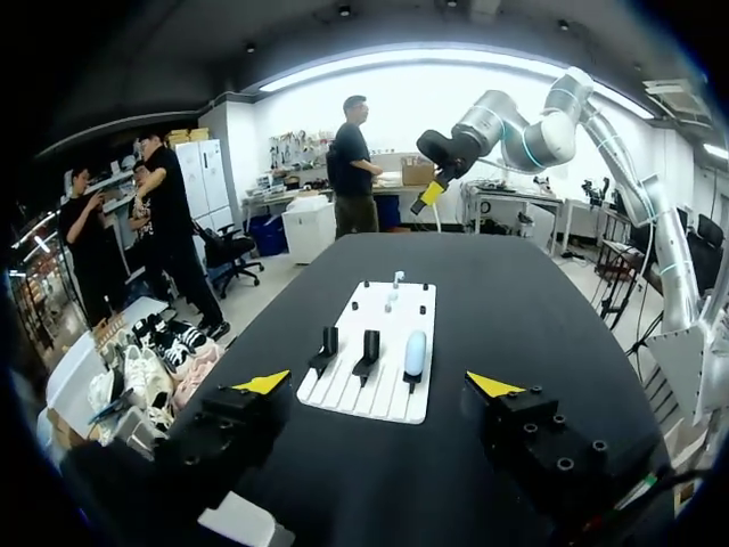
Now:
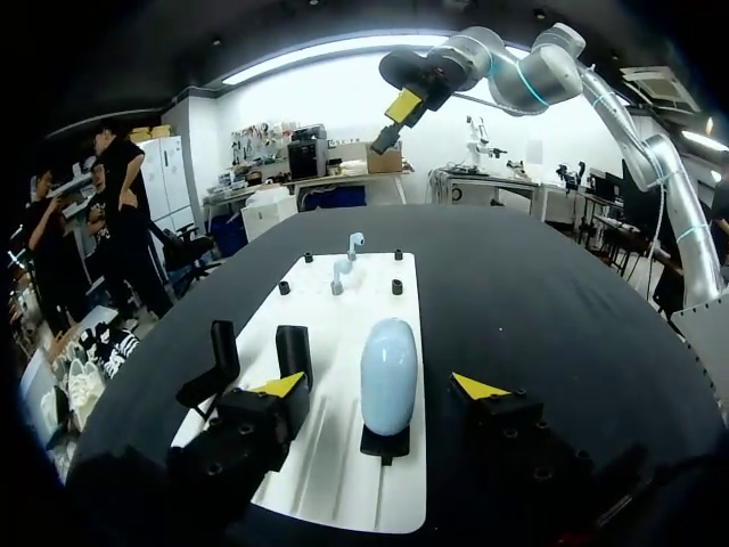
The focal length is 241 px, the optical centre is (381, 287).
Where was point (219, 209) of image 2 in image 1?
[257, 210]
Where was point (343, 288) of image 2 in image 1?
[391, 309]
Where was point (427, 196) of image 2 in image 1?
[458, 207]
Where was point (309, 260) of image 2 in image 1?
[367, 285]
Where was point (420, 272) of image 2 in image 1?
[438, 300]
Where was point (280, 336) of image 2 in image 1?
[366, 336]
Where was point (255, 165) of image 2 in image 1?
[293, 170]
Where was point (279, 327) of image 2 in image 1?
[366, 331]
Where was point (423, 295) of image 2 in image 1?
[438, 315]
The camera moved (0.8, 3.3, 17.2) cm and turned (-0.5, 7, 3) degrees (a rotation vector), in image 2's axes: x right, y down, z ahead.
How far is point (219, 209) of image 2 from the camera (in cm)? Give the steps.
In image 1: (257, 210)
Lens distortion: too large to triangulate
Depth ≈ 282.1 cm
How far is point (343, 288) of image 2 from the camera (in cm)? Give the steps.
In image 1: (391, 309)
Lens distortion: small
With the camera's turn undone = (391, 309) rotated by (0.5, -7, -3) degrees = (363, 307)
Parallax in x = 363 − 343 = 20 px
Pixels from centre = 363 − 381 = -18 px
Depth = (focal length × move right − pixels from centre × move ahead) ÷ parallax = (241 × 0.8 − (-18) × 17.2) ÷ 20 = (192.8 − (-309.6)) ÷ 20 = 502.4 ÷ 20 = 25.1 cm
